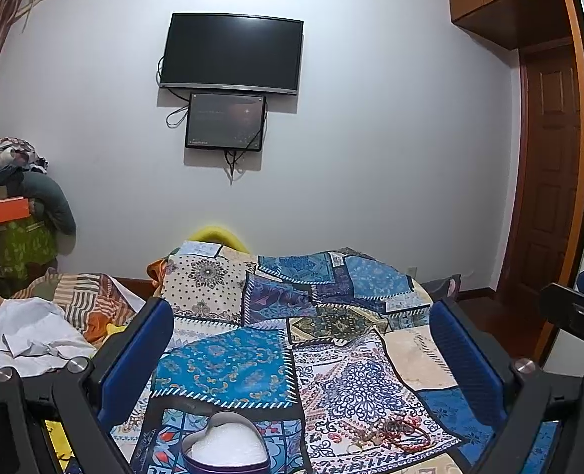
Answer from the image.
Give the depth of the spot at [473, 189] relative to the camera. approximately 1.87 meters
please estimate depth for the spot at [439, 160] approximately 1.77 meters
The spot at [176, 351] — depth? approximately 0.47 meters
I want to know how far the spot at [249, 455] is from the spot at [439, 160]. approximately 1.94 meters
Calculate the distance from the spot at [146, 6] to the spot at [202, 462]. approximately 1.99 meters
